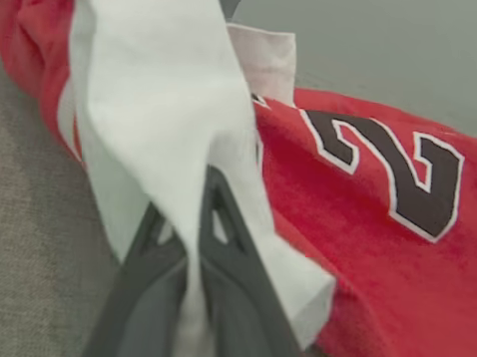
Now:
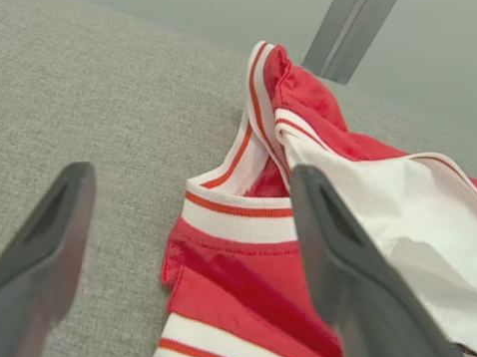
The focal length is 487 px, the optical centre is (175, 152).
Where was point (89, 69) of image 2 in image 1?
out of view
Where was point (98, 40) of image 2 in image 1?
out of view
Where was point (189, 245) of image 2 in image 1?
out of view
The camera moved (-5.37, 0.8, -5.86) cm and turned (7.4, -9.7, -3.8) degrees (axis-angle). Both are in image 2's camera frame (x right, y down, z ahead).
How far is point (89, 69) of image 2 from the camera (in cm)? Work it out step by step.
Same point in image 1: out of view, so can't triangulate
Estimated depth ≈ 31.2 cm
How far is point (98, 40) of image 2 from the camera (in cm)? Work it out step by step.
Same point in image 1: out of view, so can't triangulate
Estimated depth ≈ 35.1 cm
